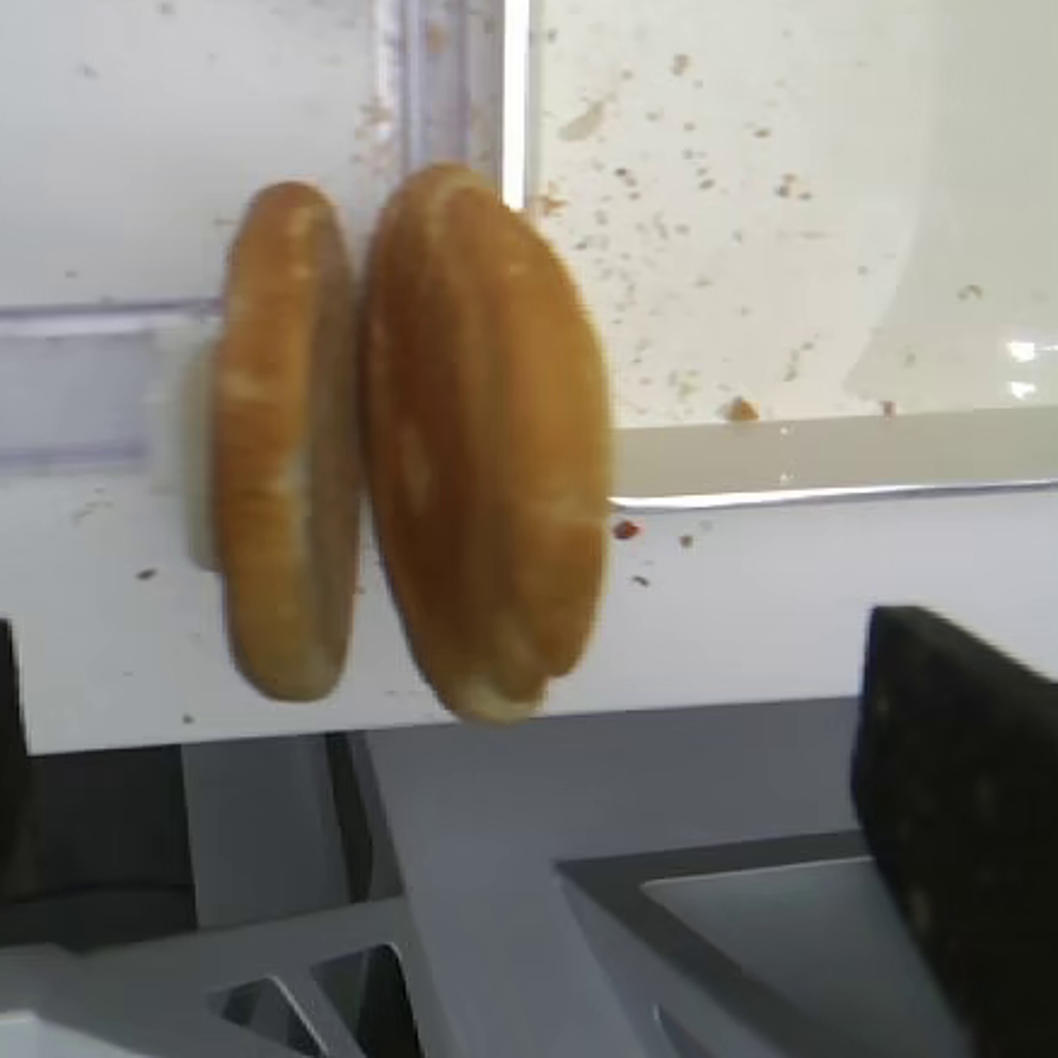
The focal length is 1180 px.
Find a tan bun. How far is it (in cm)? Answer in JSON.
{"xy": [484, 370], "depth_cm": 16.5}
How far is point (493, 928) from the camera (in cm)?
48.5
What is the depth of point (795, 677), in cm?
28.1
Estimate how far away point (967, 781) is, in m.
0.099
